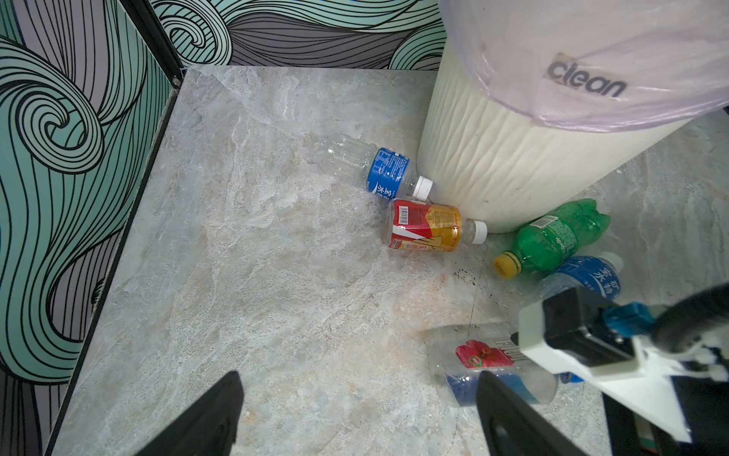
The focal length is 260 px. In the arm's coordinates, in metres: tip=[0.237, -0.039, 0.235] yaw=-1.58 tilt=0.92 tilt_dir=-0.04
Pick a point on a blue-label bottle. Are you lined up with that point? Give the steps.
Blue-label bottle: at (387, 174)
Where the gripper would land if it went straight down: (349, 373)
Error right in the image: about 0.050 m
Error up in the image: about 0.229 m
Image right, in the arm's axes = (cos(yaw), sin(yaw)) = (cos(-1.58), sin(-1.58)) = (-0.009, -1.000)
Image up, in the arm's axes = (-sin(yaw), cos(yaw)) = (1.000, -0.009)
Move = error right * image right + error up * image up = 0.050 * (-0.009, -1.000) + 0.229 * (1.000, -0.009) = (0.229, -0.052) m
Target = tip + move = (0.237, -0.039) + (0.229, -0.052) = (0.466, -0.091) m
Length of the move = sqrt(0.229^2 + (-0.052)^2) = 0.235 m
Lined up (within 0.02 m)? 0.235 >= 0.02, so no
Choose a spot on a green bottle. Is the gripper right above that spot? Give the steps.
Green bottle: at (552, 239)
Where the gripper would land if it went straight down: (349, 373)
Error right in the image: about 0.256 m
Error up in the image: about 0.139 m
Image right, in the arm's axes = (cos(yaw), sin(yaw)) = (cos(-1.58), sin(-1.58)) = (-0.009, -1.000)
Image up, in the arm's axes = (-sin(yaw), cos(yaw)) = (1.000, -0.009)
Move = error right * image right + error up * image up = 0.256 * (-0.009, -1.000) + 0.139 * (1.000, -0.009) = (0.137, -0.257) m
Target = tip + move = (0.237, -0.039) + (0.137, -0.257) = (0.374, -0.296) m
Length of the move = sqrt(0.137^2 + (-0.257)^2) = 0.291 m
Lined up (within 0.02 m)? 0.291 >= 0.02, so no
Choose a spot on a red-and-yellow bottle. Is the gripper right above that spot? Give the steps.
Red-and-yellow bottle: at (426, 230)
Where the gripper would land if it went straight down: (349, 373)
Error right in the image: about 0.096 m
Error up in the image: about 0.151 m
Image right, in the arm's axes = (cos(yaw), sin(yaw)) = (cos(-1.58), sin(-1.58)) = (-0.009, -1.000)
Image up, in the arm's axes = (-sin(yaw), cos(yaw)) = (1.000, -0.009)
Move = error right * image right + error up * image up = 0.096 * (-0.009, -1.000) + 0.151 * (1.000, -0.009) = (0.150, -0.097) m
Target = tip + move = (0.237, -0.039) + (0.150, -0.097) = (0.387, -0.136) m
Length of the move = sqrt(0.150^2 + (-0.097)^2) = 0.179 m
Lined up (within 0.02 m)? 0.179 >= 0.02, so no
